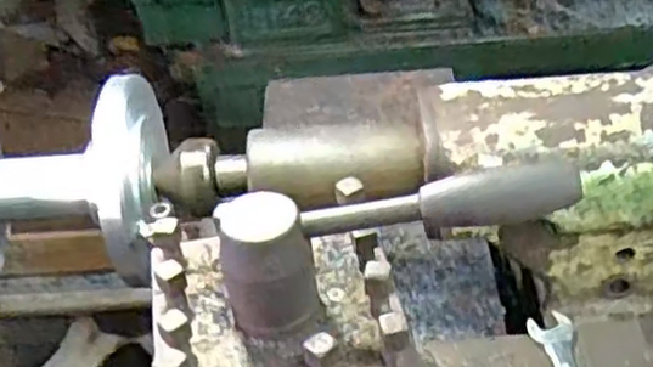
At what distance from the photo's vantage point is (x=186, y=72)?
2149mm

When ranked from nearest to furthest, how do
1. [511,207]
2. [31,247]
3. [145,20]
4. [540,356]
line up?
[511,207] → [540,356] → [31,247] → [145,20]

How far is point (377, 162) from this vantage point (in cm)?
63.2

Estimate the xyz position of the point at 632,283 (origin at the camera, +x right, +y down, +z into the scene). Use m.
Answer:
(0.256, 0.084, 0.702)

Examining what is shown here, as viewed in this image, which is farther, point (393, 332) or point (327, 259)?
point (327, 259)

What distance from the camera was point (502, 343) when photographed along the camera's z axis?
0.59m

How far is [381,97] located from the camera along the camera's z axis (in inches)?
38.60

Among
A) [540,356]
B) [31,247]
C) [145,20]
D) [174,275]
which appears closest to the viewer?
[174,275]

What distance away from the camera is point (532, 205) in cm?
42.4

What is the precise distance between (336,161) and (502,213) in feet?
0.73

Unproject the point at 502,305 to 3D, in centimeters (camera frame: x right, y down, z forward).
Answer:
(15.0, 10.4, 71.7)

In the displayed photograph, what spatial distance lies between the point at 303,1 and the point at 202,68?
0.30 meters

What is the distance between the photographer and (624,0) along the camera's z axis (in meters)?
2.29

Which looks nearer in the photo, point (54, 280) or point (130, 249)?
point (130, 249)

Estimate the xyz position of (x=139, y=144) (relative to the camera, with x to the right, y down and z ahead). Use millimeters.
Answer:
(-137, -28, 634)

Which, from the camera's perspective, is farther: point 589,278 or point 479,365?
point 589,278

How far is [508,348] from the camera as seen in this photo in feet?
1.93

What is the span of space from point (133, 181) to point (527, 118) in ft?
0.93

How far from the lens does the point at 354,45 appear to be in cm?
210.8

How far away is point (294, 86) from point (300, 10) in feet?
3.60

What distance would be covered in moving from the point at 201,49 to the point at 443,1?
1.972 feet

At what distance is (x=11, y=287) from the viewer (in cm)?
93.4

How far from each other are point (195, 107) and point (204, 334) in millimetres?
1747
